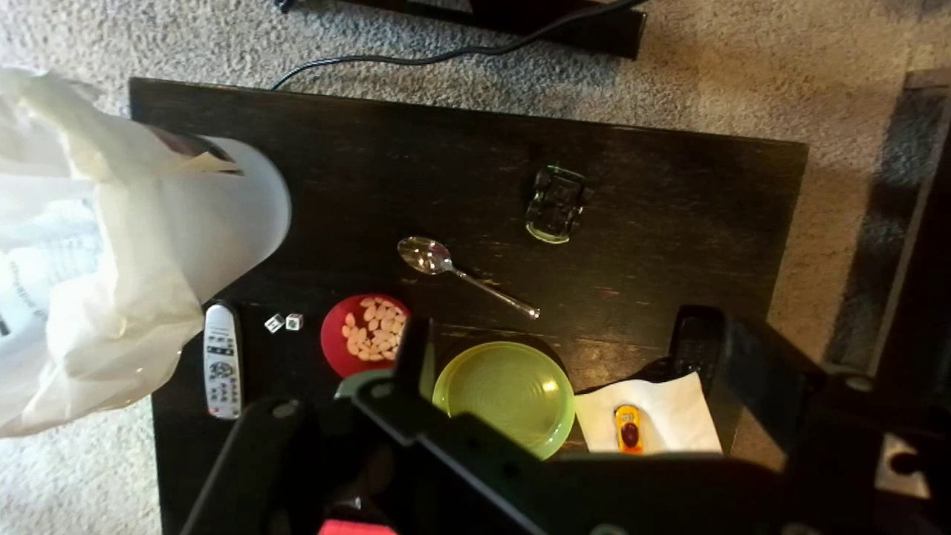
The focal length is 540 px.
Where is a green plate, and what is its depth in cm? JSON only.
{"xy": [503, 383], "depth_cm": 72.7}
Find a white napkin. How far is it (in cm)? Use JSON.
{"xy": [678, 429], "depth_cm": 70.8}
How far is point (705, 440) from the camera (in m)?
0.705
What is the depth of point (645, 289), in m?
0.676
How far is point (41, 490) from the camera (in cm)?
134.7
